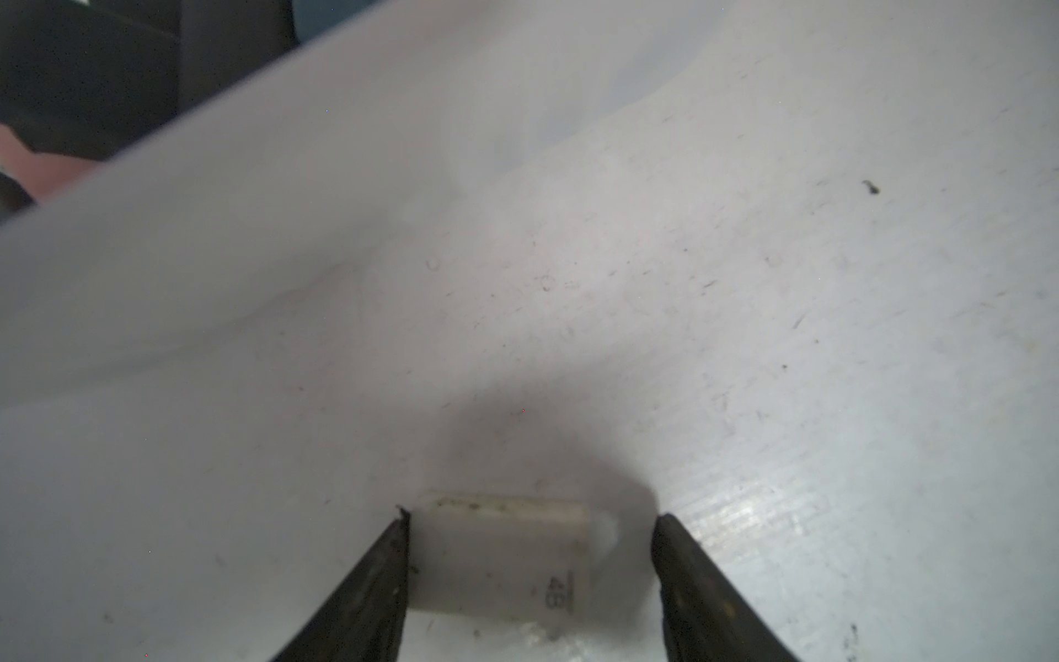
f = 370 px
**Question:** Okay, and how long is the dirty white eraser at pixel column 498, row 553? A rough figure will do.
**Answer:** 4 cm.

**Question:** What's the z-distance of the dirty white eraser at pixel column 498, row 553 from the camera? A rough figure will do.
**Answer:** Depth: 9 cm.

